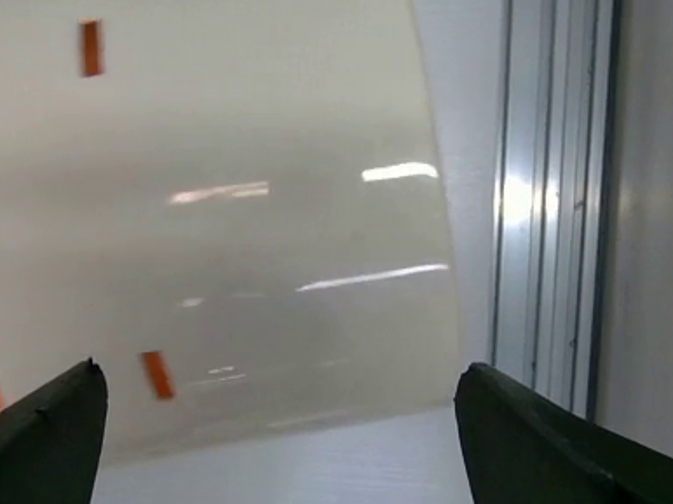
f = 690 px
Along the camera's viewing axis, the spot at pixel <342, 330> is 24 cm out.
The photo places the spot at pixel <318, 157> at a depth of 22 cm.
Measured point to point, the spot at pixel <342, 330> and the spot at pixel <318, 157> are 6 cm apart.
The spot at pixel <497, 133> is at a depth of 48 cm.
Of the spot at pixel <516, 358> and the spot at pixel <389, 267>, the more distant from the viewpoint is the spot at pixel <516, 358>.
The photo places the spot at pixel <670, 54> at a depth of 45 cm.
